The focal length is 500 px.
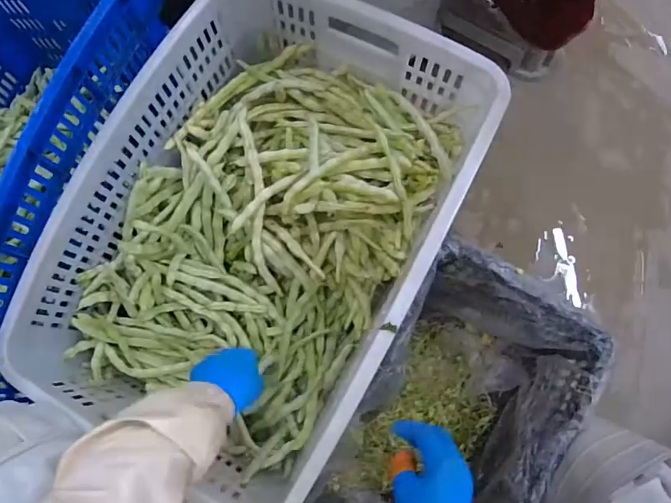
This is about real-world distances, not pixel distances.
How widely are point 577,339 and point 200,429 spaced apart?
0.45 m

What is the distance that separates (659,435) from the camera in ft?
2.21

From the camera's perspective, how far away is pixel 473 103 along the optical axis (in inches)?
22.89

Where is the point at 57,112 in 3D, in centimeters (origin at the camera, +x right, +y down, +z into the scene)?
(-28.6, -16.1, 44.9)

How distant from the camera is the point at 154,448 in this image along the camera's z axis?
0.34 metres

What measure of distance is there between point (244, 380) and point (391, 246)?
0.777ft

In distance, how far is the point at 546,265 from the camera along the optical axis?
2.463 ft

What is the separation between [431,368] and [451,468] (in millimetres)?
334

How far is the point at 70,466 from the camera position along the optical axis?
31.8 cm

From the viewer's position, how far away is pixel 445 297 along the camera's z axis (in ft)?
2.17

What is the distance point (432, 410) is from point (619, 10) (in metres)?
0.89

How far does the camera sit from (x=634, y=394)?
2.279 ft

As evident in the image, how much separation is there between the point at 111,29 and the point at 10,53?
45.0 cm

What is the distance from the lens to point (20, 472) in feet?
1.06

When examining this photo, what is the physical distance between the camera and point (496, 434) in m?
0.65

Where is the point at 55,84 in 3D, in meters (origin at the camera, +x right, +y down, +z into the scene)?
(-0.276, -0.184, 0.425)

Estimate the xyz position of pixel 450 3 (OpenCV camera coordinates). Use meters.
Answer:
(0.197, -0.443, 0.774)
